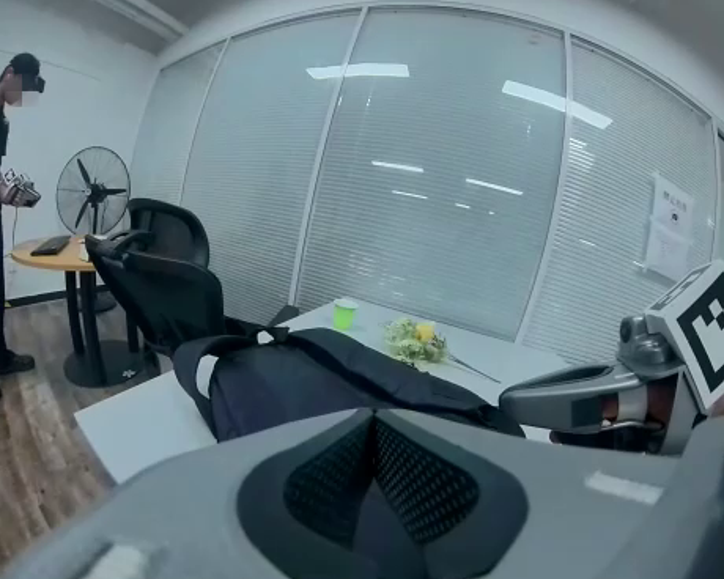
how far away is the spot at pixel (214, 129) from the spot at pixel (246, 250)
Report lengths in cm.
approximately 90.5 centimetres
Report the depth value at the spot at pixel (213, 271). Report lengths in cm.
approximately 139.5 centimetres
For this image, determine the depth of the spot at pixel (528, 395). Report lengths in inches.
approximately 5.2 inches
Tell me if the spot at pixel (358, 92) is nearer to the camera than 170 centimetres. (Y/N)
Y
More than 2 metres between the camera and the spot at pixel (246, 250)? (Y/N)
N
